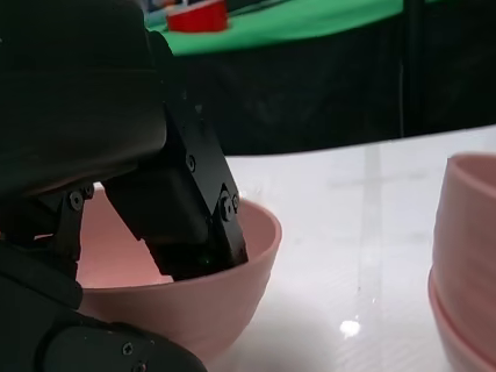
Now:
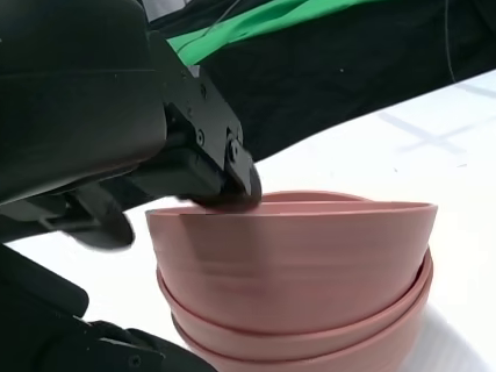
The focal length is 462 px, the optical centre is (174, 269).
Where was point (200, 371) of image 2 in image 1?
on the gripper
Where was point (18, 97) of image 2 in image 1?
on the gripper
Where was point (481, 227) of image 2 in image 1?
out of view
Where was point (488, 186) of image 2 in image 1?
out of view
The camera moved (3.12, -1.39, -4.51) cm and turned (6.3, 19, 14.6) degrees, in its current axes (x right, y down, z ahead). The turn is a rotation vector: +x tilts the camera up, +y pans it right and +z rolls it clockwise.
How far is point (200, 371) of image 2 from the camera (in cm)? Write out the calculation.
Same point in image 1: it moves with the camera, so can't triangulate
Depth by eye ≈ 13.2 cm
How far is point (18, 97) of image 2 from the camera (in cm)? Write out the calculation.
Same point in image 1: it moves with the camera, so can't triangulate
Depth by eye ≈ 6.8 cm
